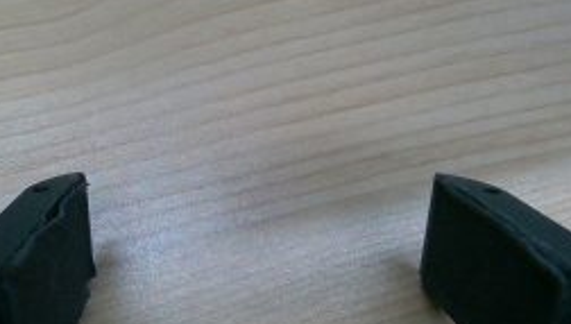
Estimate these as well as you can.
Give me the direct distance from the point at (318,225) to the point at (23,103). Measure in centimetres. 8.2
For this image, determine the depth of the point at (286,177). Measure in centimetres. 12.0
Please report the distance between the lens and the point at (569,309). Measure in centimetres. 6.7
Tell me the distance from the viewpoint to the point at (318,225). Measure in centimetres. 11.4
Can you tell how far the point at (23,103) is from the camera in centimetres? 12.1
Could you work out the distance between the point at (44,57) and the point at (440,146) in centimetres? 10.8
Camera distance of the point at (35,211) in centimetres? 7.1
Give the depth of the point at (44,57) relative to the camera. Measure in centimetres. 12.9
